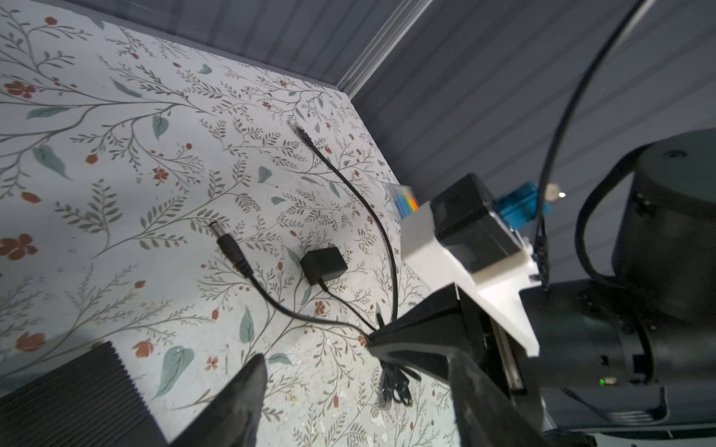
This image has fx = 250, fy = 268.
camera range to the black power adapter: 31.6 cm
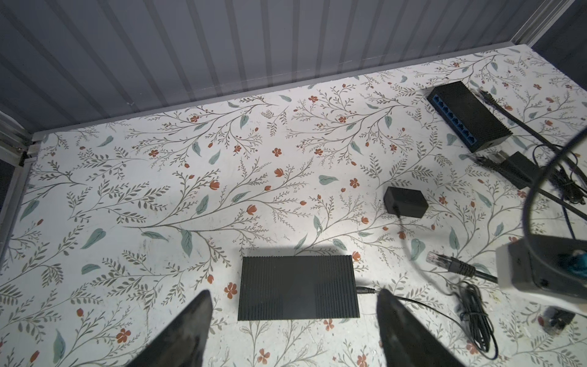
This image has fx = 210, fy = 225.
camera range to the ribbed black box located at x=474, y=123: 37.6 cm
